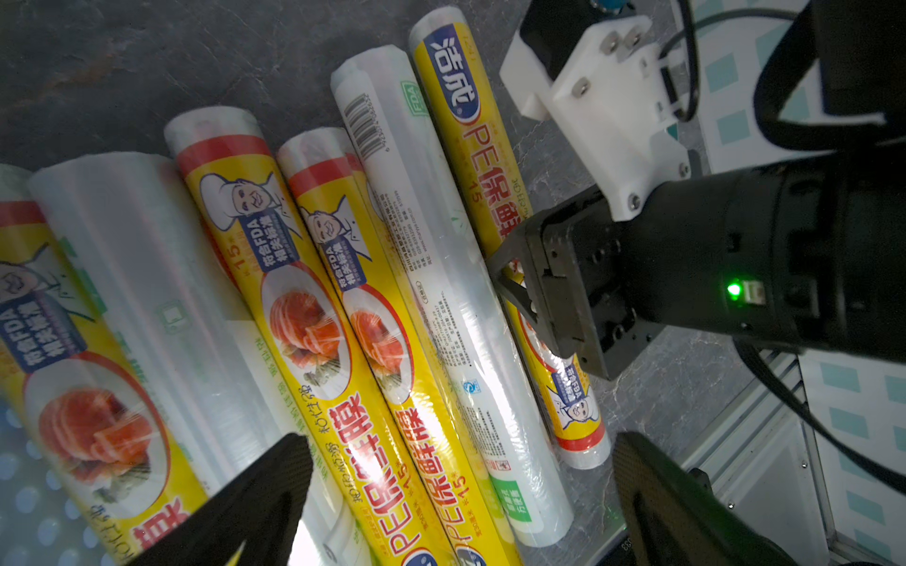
(1) In the wrist camera, up or down from the end effector centerline, how far is the silvery-white roll @ <375, 85>?
A. down by 9.6 cm
B. up by 9.6 cm
Solution: B
(2) What forward distance along the gripper's axis separates the fingertips from the silvery-white roll @ <375, 85>?
A. 12.7 cm
B. 5.9 cm
Solution: A
(3) Which way to the silvery-white roll @ <375, 85> from the tool tip, left or right?
A. left
B. right
Solution: A
